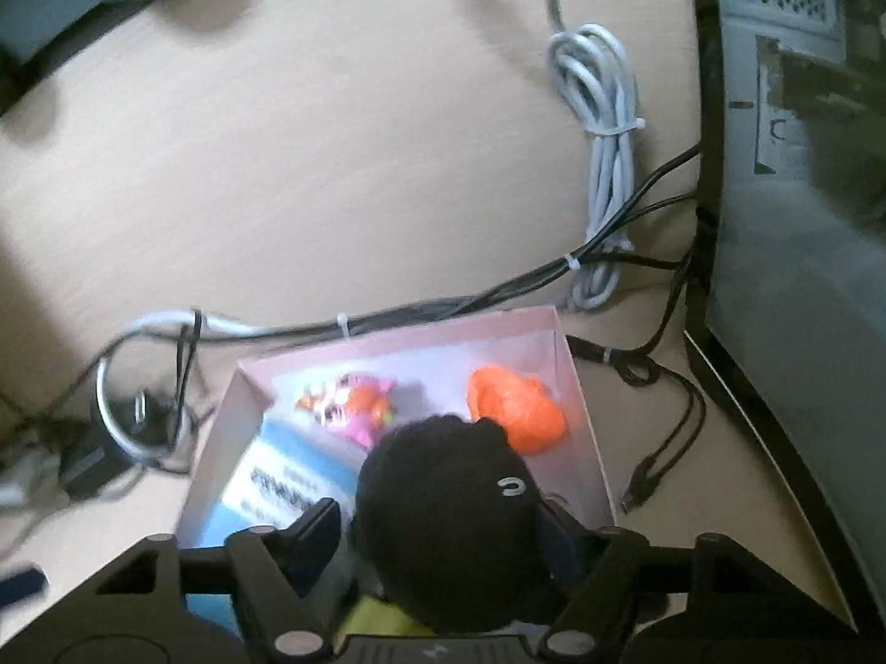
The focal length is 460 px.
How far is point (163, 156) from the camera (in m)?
0.219
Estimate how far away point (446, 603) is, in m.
0.118
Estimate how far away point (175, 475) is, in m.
0.297
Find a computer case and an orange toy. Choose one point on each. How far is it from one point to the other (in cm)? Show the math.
Computer case: at (813, 228), depth ≈ 13.0 cm
Orange toy: at (516, 411), depth ≈ 24.1 cm
Difference in the image plane ≈ 13.3 cm
Depth difference = 24.1 - 13.0 = 11.1 cm
Total distance = √(difference in the image plane² + depth difference²) = √(13.3² + 11.1²) = 17.3 cm
